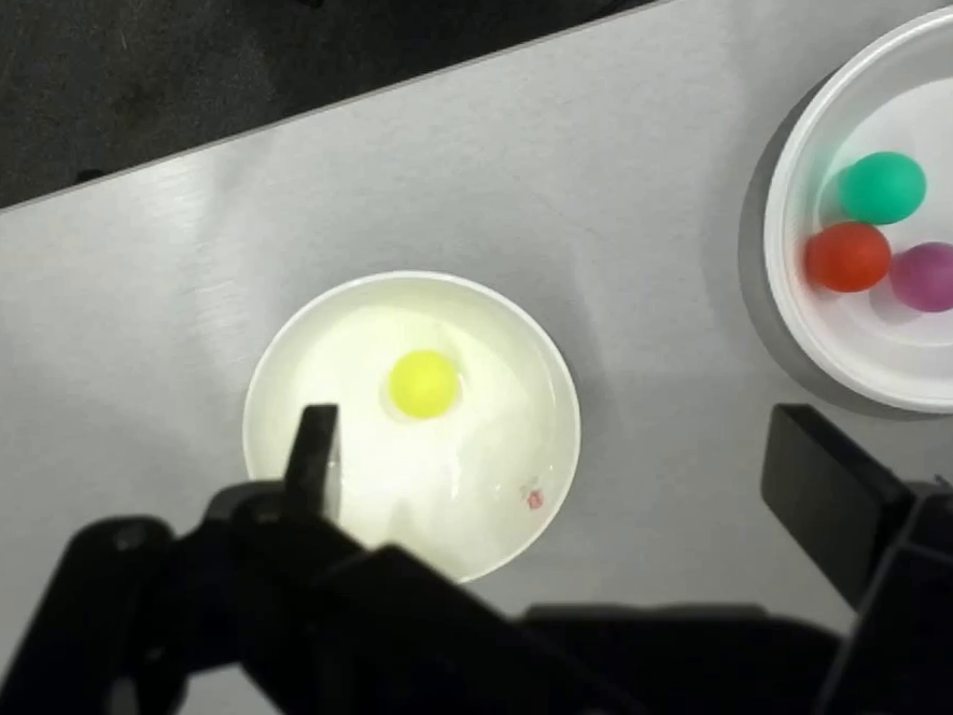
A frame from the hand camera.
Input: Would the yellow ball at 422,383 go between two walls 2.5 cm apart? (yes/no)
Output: No.
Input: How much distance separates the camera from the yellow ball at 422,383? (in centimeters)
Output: 44.5 cm.
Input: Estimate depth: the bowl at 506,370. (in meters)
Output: 0.458 m.
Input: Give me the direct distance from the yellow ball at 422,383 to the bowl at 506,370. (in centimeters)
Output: 5.1 cm.
